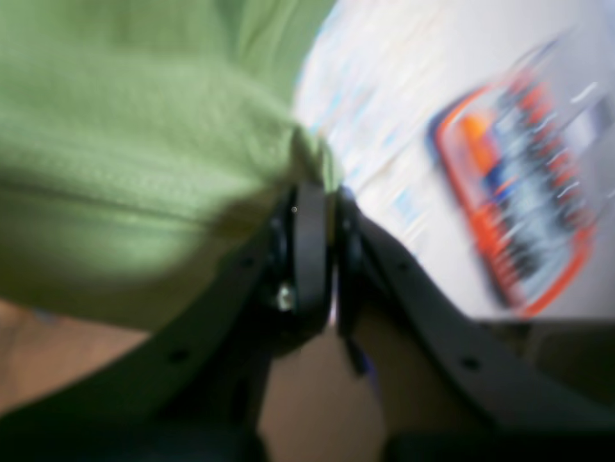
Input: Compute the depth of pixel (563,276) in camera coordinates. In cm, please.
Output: 37.1 cm
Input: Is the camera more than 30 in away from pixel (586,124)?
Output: no
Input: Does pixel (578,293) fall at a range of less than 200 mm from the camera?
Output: no
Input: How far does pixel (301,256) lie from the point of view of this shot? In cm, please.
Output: 9.4 cm
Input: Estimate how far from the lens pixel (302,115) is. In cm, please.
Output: 23.6 cm
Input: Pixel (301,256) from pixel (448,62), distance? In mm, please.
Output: 269 mm
